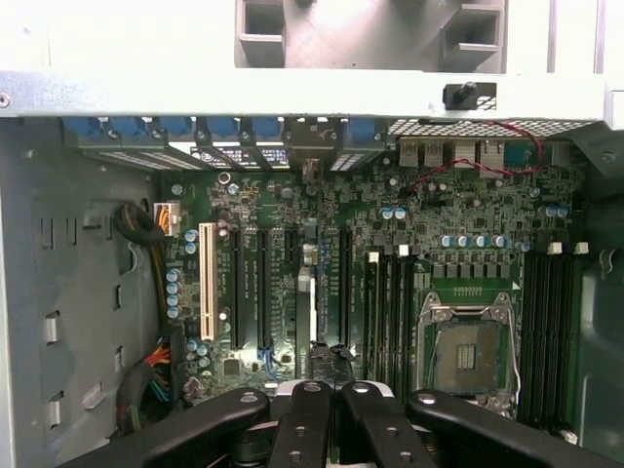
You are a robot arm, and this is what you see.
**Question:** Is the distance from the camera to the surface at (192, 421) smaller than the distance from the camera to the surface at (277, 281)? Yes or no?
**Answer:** Yes.

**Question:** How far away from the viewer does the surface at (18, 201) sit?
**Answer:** About 15.1 cm from the camera.

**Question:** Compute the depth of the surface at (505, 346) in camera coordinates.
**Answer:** Maybe 29.9 cm.

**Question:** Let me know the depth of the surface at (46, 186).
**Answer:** Maybe 16.7 cm.

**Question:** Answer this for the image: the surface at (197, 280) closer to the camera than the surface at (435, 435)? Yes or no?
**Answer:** No.

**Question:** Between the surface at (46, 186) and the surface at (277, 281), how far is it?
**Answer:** That's roughly 16.5 cm.

